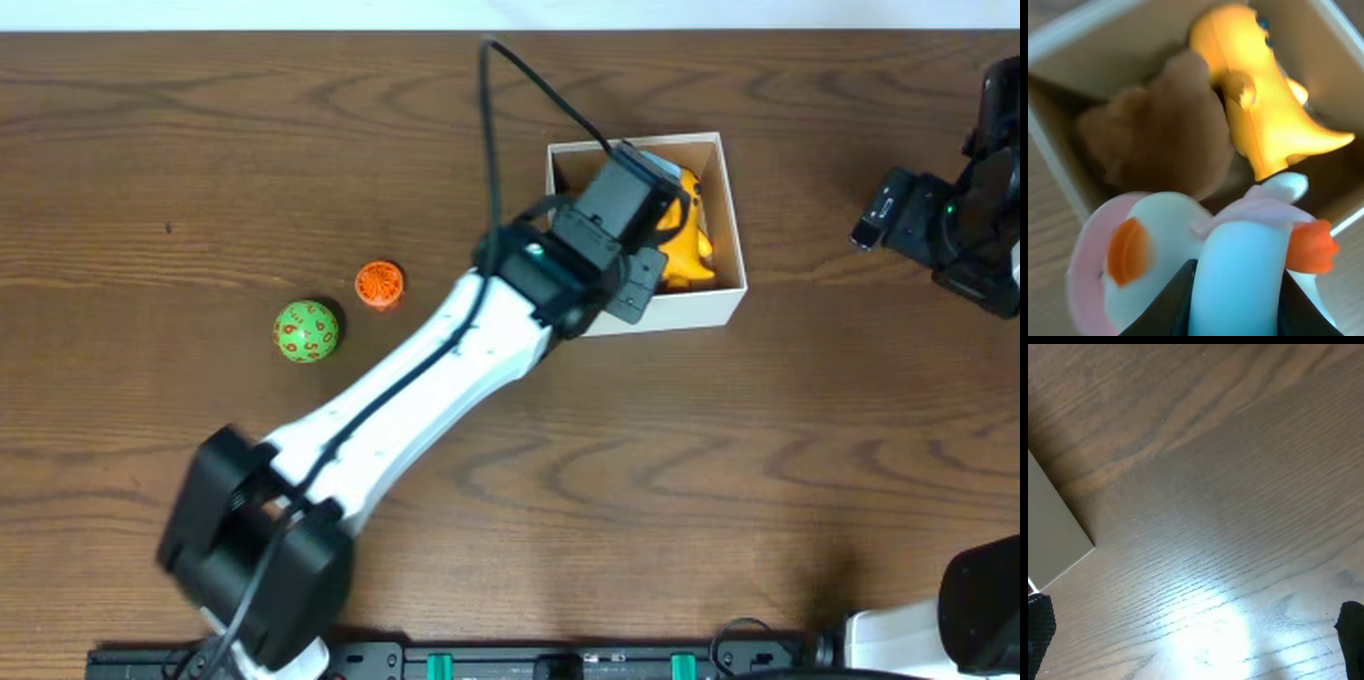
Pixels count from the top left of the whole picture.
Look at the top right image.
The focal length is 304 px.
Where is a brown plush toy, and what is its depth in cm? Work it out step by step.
Location: (1160, 140)
Edges: (1107, 178), (1220, 106)
Apparent span = √((1220 - 1107)² + (178 - 106)²) = 134 px
Physical span ≈ 8.5 cm
Distance = focal length × physical span / apparent span = 304 × 8.5 / 134 = 19.3 cm
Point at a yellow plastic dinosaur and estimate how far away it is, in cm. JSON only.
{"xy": [1264, 111], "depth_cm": 20.7}
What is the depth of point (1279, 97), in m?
0.21
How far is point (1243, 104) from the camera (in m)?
0.21
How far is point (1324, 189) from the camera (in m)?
0.26
